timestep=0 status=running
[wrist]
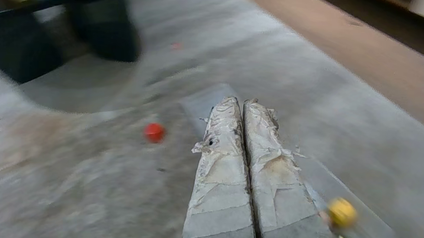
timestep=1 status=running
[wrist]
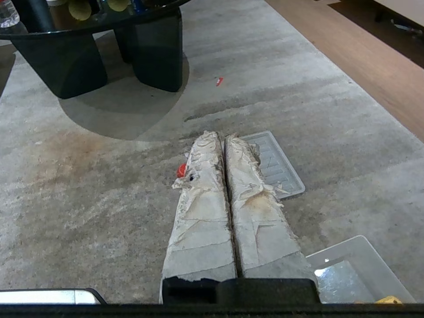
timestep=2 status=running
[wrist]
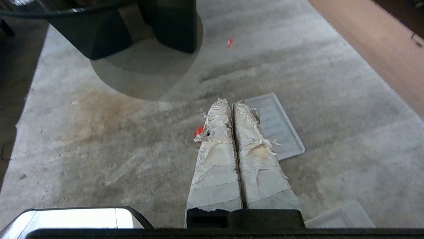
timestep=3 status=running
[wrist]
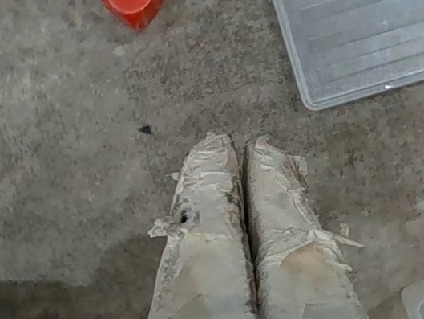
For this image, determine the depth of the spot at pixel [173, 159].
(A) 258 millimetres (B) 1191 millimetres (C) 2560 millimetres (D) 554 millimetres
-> (D)
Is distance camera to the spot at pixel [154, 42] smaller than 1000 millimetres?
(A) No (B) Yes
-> (B)
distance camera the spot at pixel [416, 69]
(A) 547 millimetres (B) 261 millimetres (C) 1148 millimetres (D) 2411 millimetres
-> (A)
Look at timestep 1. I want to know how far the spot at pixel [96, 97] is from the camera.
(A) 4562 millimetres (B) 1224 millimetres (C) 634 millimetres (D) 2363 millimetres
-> (B)
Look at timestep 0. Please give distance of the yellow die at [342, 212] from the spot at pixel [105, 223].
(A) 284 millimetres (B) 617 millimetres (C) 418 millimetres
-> (B)
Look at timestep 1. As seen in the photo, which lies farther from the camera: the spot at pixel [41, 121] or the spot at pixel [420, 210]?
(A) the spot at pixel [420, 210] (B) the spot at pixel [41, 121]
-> (B)
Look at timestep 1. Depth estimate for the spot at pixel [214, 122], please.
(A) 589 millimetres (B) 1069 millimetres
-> (B)
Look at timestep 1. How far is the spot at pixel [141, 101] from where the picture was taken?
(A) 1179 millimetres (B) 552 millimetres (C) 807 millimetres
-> (A)
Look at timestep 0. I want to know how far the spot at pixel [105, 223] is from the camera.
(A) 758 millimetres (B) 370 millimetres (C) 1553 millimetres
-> (A)
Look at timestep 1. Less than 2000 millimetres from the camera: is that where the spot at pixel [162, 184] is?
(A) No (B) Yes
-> (B)
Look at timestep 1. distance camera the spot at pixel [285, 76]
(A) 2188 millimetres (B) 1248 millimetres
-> (B)
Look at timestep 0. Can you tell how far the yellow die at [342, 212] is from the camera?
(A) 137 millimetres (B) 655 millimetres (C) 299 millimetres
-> (B)
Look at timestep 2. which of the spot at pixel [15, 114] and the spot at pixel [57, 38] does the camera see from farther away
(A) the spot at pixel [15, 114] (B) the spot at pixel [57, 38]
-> (B)
